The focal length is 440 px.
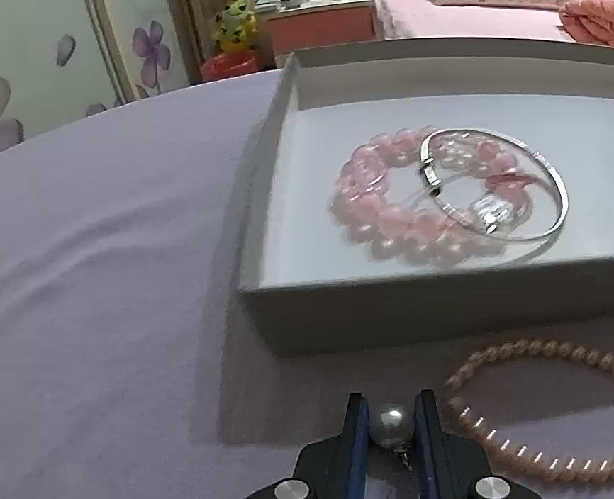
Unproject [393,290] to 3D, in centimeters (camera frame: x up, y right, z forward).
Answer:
(-1.1, 2.3, 11.8)

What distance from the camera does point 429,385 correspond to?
0.416 feet

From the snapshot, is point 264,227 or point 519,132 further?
point 519,132

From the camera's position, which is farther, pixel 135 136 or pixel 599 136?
pixel 135 136

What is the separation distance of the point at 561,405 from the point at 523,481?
0.028 meters

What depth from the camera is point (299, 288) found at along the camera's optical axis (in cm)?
11.9

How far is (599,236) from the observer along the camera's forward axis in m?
0.156

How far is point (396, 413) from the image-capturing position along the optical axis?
4.52 inches

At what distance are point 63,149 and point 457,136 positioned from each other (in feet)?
1.023

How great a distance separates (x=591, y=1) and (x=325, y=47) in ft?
4.312

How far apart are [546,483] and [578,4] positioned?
5.145 feet

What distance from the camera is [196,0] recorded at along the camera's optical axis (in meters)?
1.795

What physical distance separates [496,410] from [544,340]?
31 millimetres

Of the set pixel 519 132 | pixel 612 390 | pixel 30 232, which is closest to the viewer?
pixel 612 390

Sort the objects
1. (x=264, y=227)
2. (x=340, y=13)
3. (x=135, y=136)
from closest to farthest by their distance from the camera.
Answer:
(x=264, y=227) < (x=135, y=136) < (x=340, y=13)

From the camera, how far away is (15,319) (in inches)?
7.45

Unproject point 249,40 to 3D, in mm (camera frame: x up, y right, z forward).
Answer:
(959, -299, 1845)

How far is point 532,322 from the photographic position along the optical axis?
130 millimetres

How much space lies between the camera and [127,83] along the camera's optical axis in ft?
4.409

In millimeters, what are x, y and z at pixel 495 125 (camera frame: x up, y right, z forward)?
(74, 104, 228)

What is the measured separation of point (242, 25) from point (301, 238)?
6.315 feet

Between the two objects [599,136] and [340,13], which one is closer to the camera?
[599,136]

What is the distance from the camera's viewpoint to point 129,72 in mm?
1359
